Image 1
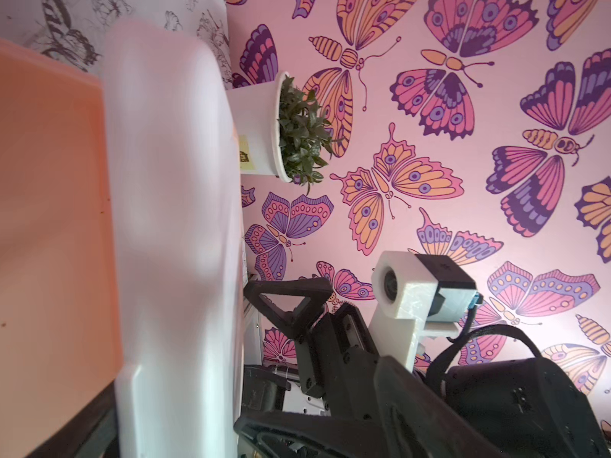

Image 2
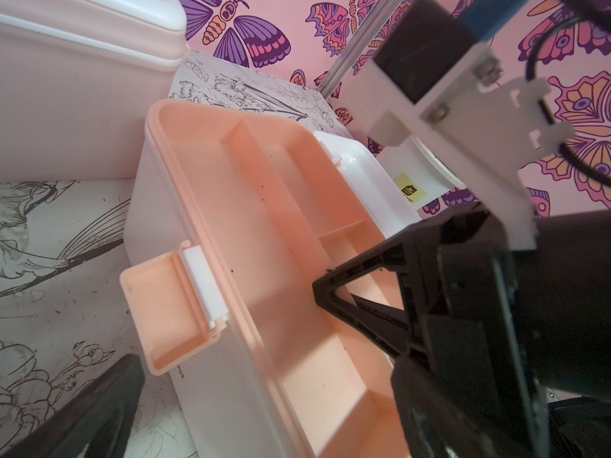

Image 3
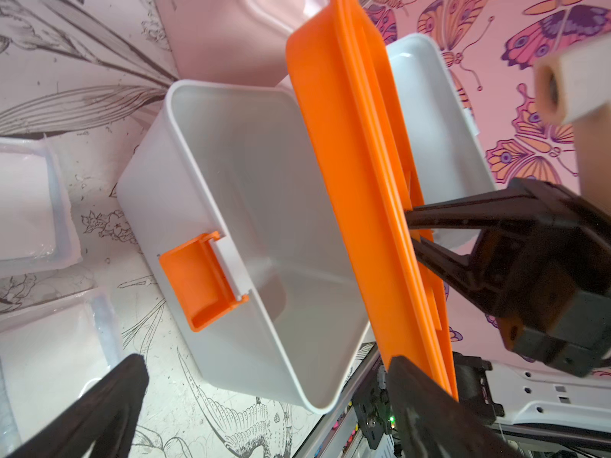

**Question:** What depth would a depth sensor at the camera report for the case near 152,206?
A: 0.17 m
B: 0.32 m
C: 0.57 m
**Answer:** A

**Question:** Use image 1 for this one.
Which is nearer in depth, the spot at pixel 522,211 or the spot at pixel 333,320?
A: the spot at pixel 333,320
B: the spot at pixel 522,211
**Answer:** A

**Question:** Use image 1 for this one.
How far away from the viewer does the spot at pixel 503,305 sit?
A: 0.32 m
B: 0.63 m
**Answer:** B

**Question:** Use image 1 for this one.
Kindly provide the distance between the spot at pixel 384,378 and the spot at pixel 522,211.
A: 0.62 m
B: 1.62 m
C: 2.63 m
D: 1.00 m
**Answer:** A

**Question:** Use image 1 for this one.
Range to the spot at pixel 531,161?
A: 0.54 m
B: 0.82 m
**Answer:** A

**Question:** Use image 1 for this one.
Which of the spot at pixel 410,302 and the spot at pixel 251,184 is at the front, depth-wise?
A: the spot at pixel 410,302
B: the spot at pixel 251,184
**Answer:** A

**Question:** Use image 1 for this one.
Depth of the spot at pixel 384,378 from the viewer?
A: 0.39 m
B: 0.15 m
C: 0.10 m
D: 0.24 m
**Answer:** C

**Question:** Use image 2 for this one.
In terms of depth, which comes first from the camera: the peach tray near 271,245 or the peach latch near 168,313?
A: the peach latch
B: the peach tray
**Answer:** A

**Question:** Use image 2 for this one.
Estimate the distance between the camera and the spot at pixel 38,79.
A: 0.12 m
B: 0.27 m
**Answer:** A

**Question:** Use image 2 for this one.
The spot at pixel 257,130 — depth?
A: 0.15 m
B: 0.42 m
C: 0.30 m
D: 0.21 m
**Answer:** D

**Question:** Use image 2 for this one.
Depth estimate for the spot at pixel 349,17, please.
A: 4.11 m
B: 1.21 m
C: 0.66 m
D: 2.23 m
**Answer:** C

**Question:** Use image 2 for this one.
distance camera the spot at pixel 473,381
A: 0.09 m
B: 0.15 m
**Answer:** A

